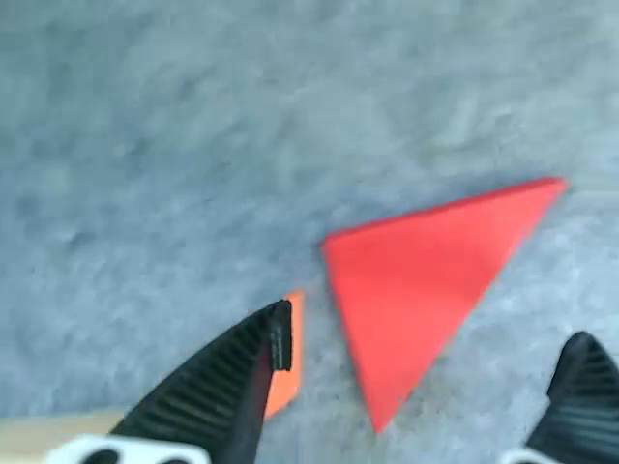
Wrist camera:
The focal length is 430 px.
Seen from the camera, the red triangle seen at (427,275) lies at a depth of 13 centimetres.
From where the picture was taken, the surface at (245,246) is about 14 centimetres away.
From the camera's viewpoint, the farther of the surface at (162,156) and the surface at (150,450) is the surface at (162,156).
